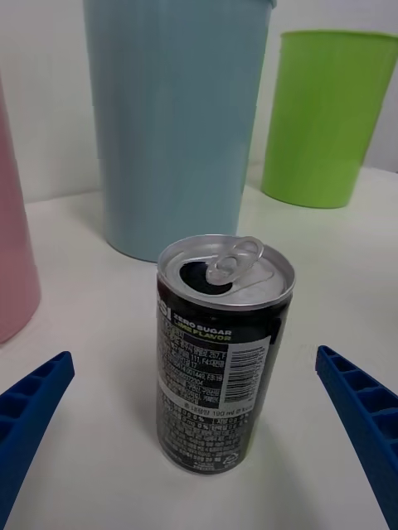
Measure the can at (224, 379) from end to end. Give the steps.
Physical size ≈ 11.1 cm
Edges: (224, 470), (226, 235)
Size in pixels = √((226 − 224)² + (470 − 235)²) = 235 px
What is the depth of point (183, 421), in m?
0.14
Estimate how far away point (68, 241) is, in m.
0.36
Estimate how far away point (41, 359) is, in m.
0.21
